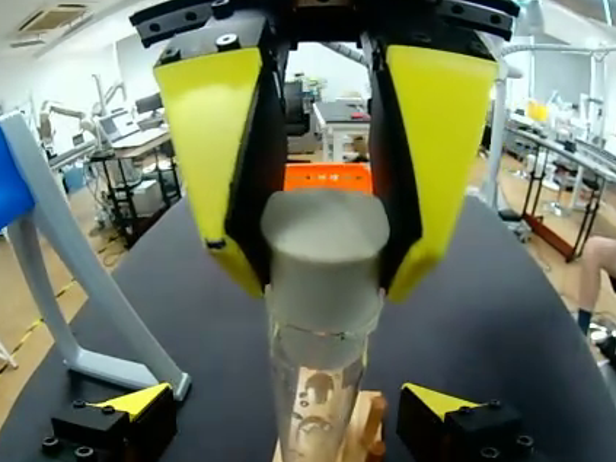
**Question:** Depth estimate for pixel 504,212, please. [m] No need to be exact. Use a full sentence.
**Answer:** Pixel 504,212 lies at roughly 2.06 m from the camera.

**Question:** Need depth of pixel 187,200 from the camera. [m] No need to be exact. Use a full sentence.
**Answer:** Pixel 187,200 sits 0.66 m from the camera.

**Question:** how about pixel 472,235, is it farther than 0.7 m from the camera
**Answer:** nope

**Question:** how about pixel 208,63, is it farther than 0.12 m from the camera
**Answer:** nope

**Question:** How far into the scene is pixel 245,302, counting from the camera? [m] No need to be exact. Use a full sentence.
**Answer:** In camera coordinates, pixel 245,302 has a depth of 0.36 m.

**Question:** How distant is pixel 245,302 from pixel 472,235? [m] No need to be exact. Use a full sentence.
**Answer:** The straight-line distance between pixel 472,235 and pixel 245,302 is 0.39 m.

